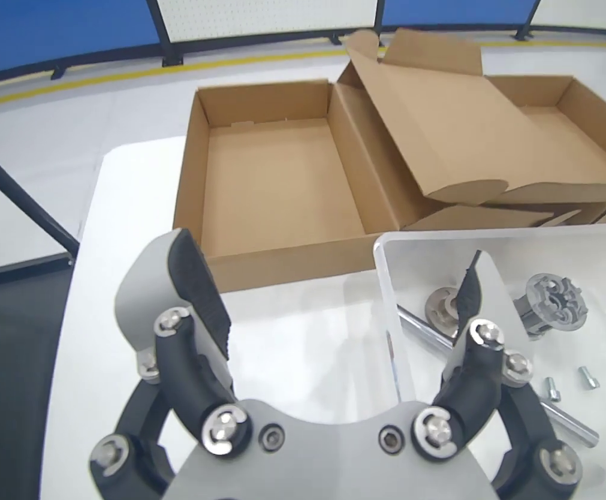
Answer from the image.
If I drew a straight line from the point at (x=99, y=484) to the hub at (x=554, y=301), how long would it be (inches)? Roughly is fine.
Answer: Roughly 13in.
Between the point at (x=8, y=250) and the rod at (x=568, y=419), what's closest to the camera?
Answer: Looks like the rod at (x=568, y=419).
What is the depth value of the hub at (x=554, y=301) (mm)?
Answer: Depth: 253mm.
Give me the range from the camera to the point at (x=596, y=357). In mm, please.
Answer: 277mm.
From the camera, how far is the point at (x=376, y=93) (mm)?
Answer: About 341mm.
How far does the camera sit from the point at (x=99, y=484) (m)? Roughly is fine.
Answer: Roughly 0.07m.
